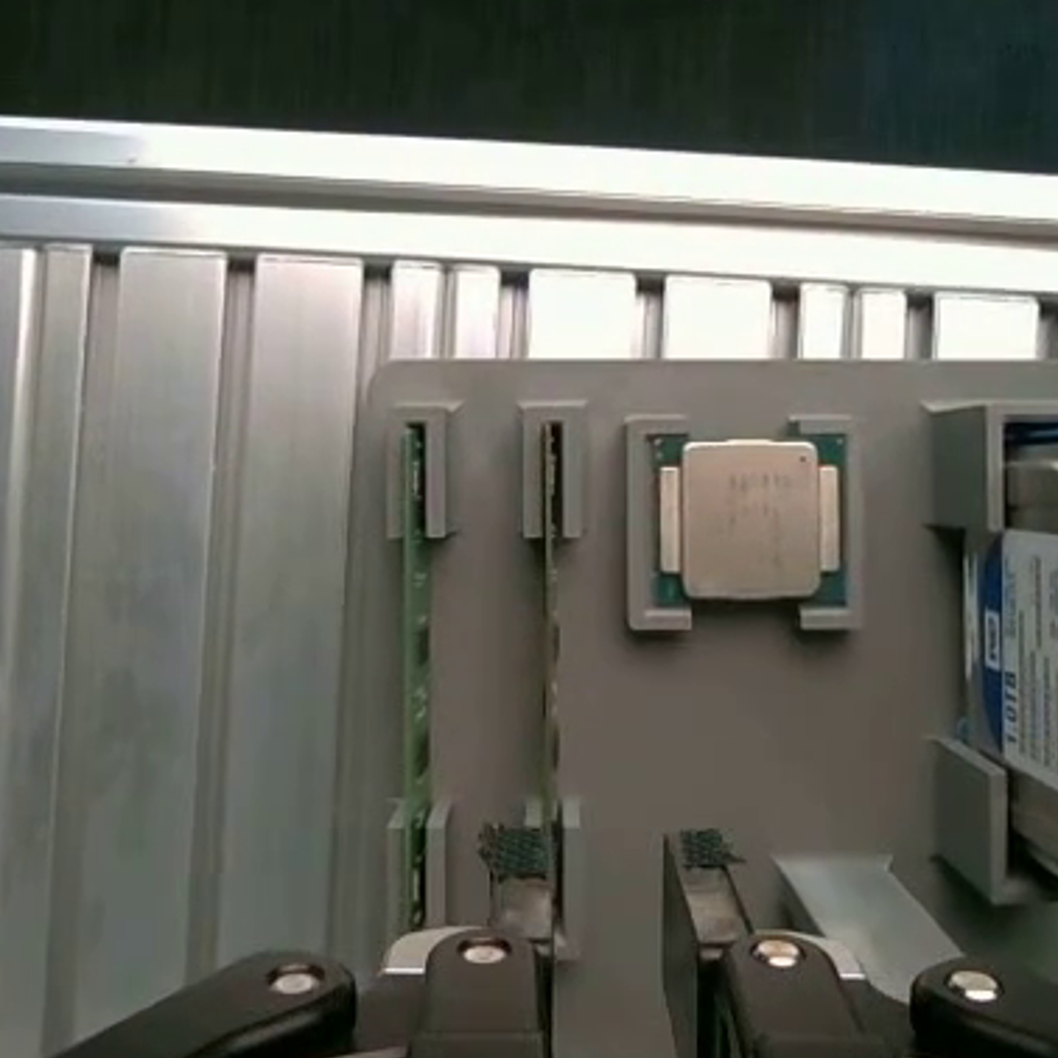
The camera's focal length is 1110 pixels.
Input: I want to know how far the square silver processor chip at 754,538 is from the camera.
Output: roughly 30.0 cm
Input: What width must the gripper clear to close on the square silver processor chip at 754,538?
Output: roughly 3.7 cm
